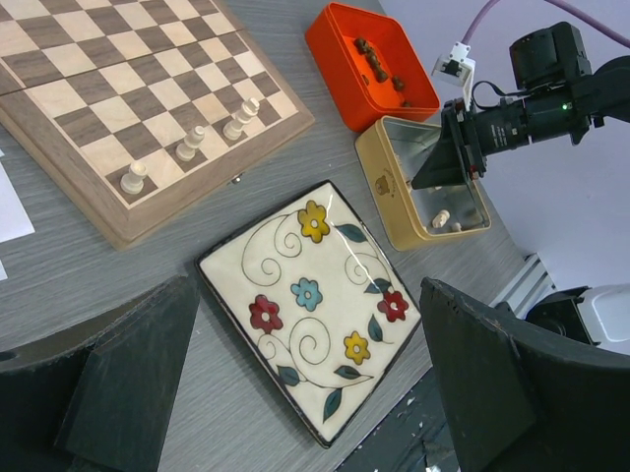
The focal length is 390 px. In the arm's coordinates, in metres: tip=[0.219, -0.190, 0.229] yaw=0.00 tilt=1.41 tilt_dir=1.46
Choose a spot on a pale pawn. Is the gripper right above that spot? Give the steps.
Pale pawn: pixel (191, 143)
Going straight down, the gripper lands at: (164, 364)
Offset right in the image ≈ -0.020 m, after correcting for the viewing angle (in raw pixels, the point is right of the landing spot)
Offset up in the image ≈ 0.179 m
Image right, in the arm's axes = (cos(yaw), sin(yaw)) = (cos(0.00), sin(0.00)) = (1.000, 0.000)
Image up, in the arm's axes = (-sin(yaw), cos(yaw)) = (0.000, 1.000)
Move = offset right × image right + offset up × image up = -0.020 × (1.000, 0.000) + 0.179 × (0.000, 1.000) = (-0.020, 0.179) m
Goal = tip + move = (0.219, -0.190) + (-0.020, 0.179) = (0.199, -0.011) m
Distance to move = √((-0.020)² + 0.179²) = 0.180 m
Lined up (within 0.02 m)? 0.180 ≥ 0.02, so no
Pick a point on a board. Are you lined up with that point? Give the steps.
Board: pixel (108, 81)
Going straight down, the gripper lands at: (164, 364)
Offset right in the image ≈ -0.096 m
Offset up in the image ≈ 0.232 m
Image right, in the arm's axes = (cos(yaw), sin(yaw)) = (cos(0.00), sin(0.00)) = (1.000, 0.000)
Image up, in the arm's axes = (-sin(yaw), cos(yaw)) = (0.000, 1.000)
Move = offset right × image right + offset up × image up = -0.096 × (1.000, 0.000) + 0.232 × (0.000, 1.000) = (-0.096, 0.232) m
Goal = tip + move = (0.219, -0.190) + (-0.096, 0.232) = (0.123, 0.042) m
Distance to move = √((-0.096)² + 0.232²) = 0.251 m
Lined up (within 0.02 m)? 0.251 ≥ 0.02, so no
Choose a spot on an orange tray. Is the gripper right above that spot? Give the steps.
Orange tray: pixel (364, 103)
Going straight down, the gripper lands at: (164, 364)
Offset right in the image ≈ 0.196 m
Offset up in the image ≈ 0.360 m
Image right, in the arm's axes = (cos(yaw), sin(yaw)) = (cos(0.00), sin(0.00)) = (1.000, 0.000)
Image up, in the arm's axes = (-sin(yaw), cos(yaw)) = (0.000, 1.000)
Move = offset right × image right + offset up × image up = 0.196 × (1.000, 0.000) + 0.360 × (0.000, 1.000) = (0.196, 0.360) m
Goal = tip + move = (0.219, -0.190) + (0.196, 0.360) = (0.415, 0.170) m
Distance to move = √(0.196² + 0.360²) = 0.410 m
Lined up (within 0.02 m)? 0.410 ≥ 0.02, so no
